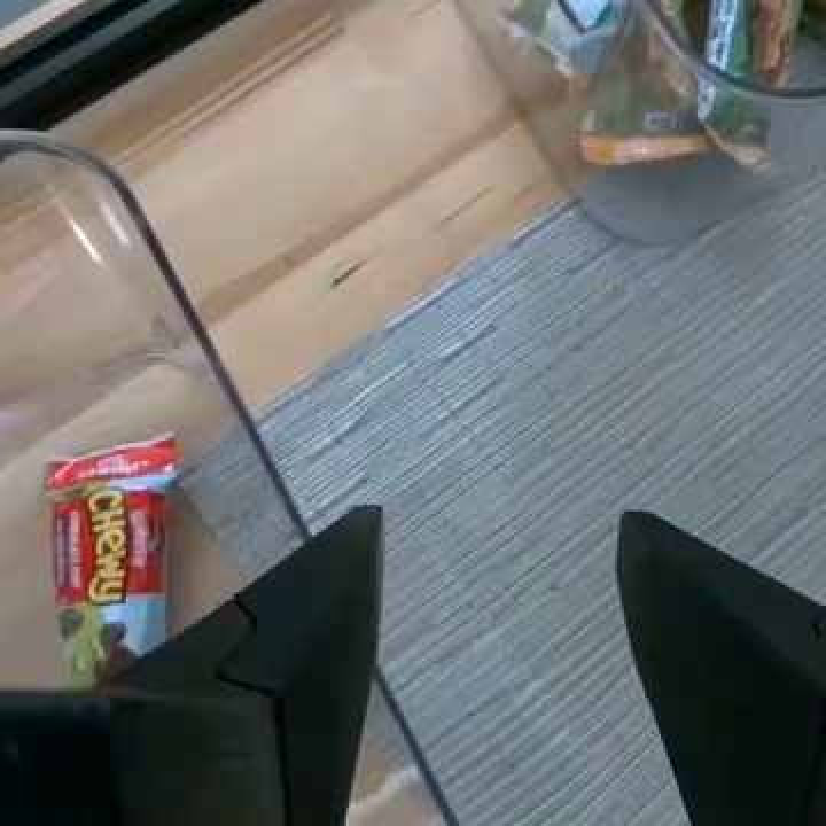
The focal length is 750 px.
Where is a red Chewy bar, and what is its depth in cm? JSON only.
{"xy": [111, 563], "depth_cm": 21.6}
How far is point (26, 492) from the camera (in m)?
0.24
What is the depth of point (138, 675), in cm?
6.0
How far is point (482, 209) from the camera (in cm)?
26.9
